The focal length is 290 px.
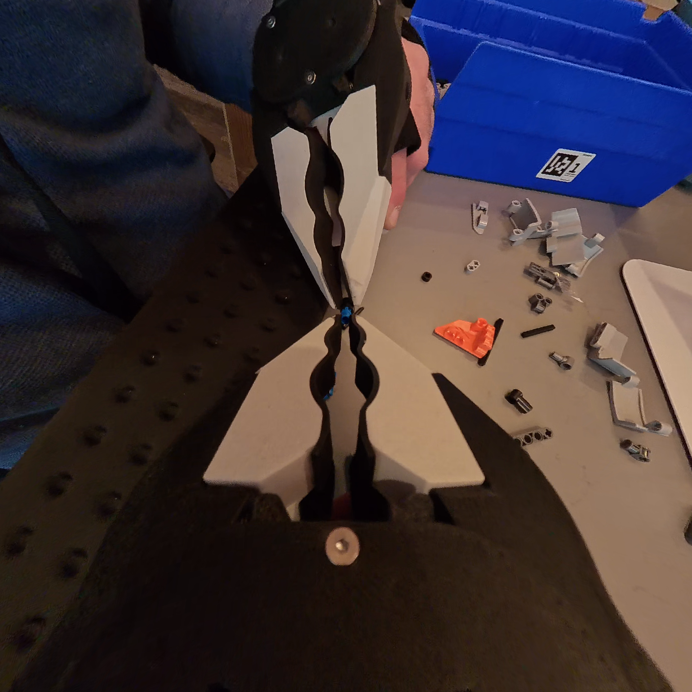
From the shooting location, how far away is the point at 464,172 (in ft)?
0.977

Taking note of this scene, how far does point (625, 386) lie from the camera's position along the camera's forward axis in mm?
217

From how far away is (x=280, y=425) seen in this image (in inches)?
2.99

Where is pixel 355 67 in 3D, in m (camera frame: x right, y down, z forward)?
(0.005, -0.134, 0.139)

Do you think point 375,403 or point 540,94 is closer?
point 375,403

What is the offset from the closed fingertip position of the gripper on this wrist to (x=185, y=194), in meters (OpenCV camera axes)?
(-0.120, -0.097, 0.063)

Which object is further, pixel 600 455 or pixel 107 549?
pixel 600 455

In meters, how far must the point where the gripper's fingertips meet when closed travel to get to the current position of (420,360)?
0.078

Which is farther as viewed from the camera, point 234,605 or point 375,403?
point 375,403

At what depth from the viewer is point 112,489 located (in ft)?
0.418

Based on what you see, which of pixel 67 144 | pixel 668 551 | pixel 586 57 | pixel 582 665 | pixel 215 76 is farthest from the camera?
pixel 586 57

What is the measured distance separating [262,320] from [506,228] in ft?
0.829

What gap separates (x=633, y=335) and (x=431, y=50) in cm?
38.7

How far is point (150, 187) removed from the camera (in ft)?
0.624

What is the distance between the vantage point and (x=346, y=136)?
0.144 metres

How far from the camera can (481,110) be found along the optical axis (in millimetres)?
242

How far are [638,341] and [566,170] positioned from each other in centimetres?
18.0

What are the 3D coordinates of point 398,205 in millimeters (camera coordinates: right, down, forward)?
(32, -84, 174)

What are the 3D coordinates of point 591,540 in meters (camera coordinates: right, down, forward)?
(0.144, 0.115, 0.171)

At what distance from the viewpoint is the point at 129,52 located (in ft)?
0.552

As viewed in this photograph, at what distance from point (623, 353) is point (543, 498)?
25.8cm

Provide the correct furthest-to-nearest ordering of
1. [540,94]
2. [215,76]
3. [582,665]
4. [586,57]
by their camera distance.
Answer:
1. [586,57]
2. [215,76]
3. [540,94]
4. [582,665]

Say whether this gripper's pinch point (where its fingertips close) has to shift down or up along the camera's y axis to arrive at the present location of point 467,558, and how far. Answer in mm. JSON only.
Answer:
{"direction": "down", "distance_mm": 50}

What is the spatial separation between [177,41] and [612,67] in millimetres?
502

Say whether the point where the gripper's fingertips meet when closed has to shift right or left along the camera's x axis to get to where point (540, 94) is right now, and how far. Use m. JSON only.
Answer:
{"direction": "right", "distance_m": 0.152}

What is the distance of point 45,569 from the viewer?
0.113m

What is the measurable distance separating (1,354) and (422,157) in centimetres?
24.5
